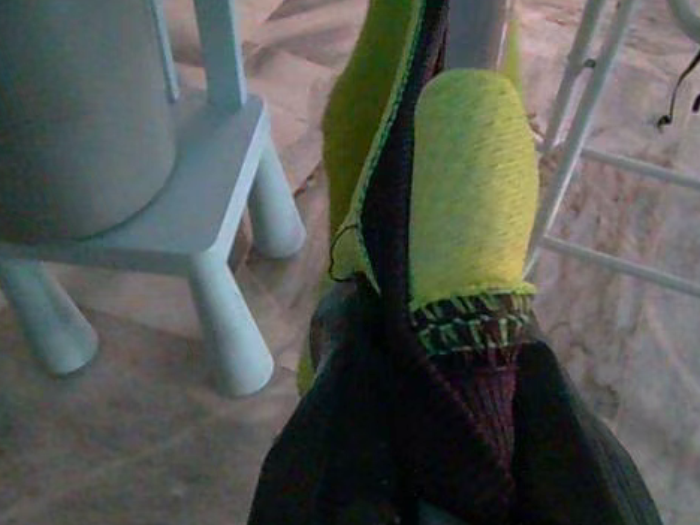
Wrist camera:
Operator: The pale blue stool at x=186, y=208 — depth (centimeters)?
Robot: Approximately 71.3 centimeters.
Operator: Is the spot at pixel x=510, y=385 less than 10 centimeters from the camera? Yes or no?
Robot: Yes.
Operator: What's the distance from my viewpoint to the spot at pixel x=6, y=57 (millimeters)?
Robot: Approximately 483 millimeters.
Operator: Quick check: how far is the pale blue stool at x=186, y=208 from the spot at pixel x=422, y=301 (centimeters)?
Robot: Approximately 68.2 centimeters.
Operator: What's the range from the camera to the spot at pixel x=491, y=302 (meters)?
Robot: Approximately 0.063 meters.
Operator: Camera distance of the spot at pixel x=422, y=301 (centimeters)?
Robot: Approximately 6.4 centimeters.
